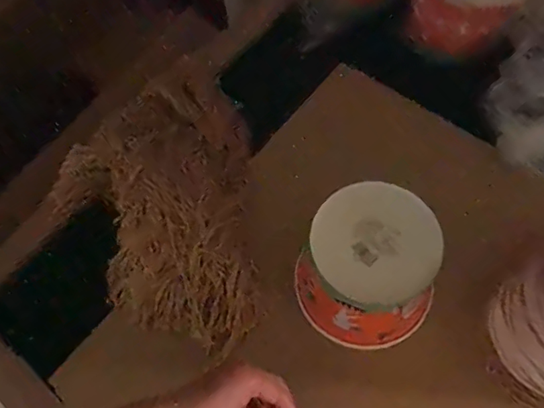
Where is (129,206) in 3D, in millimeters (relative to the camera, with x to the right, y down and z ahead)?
(-173, 3, 629)

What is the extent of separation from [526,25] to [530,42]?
22 millimetres

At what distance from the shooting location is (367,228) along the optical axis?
1.697ft

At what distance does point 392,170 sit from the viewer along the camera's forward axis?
764mm

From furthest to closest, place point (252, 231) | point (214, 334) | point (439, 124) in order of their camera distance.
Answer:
point (439, 124) → point (252, 231) → point (214, 334)

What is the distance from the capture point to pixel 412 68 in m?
0.743

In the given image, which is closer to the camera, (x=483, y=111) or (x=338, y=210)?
(x=338, y=210)

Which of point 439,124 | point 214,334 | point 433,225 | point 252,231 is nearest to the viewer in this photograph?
point 433,225

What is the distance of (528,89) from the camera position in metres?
0.682

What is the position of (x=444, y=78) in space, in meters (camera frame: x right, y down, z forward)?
(0.244, -0.177, 0.732)

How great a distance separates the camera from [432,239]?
0.503 m

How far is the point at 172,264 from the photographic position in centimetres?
61.6

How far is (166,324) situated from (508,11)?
23.08 inches

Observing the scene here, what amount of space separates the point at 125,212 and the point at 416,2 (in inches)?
18.89

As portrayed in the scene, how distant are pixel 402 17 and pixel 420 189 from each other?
24.4cm

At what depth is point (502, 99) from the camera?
701 millimetres

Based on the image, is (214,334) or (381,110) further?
(381,110)

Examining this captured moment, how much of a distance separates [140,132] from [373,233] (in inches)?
11.73

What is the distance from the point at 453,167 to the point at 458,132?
0.050m

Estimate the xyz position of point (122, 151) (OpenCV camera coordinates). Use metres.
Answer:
(-0.175, -0.062, 0.605)

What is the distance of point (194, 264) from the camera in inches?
23.98

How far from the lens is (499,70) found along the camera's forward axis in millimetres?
696

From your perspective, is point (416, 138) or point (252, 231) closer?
point (252, 231)
